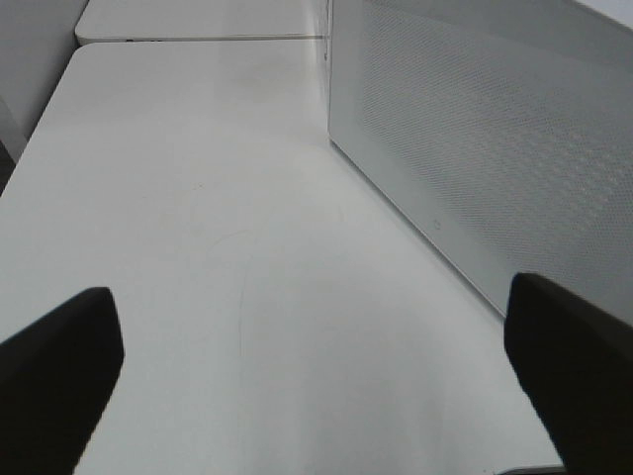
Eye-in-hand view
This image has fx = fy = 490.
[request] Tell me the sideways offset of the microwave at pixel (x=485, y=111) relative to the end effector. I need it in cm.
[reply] right 11.7 centimetres
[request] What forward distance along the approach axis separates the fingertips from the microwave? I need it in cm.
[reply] 22.8 centimetres
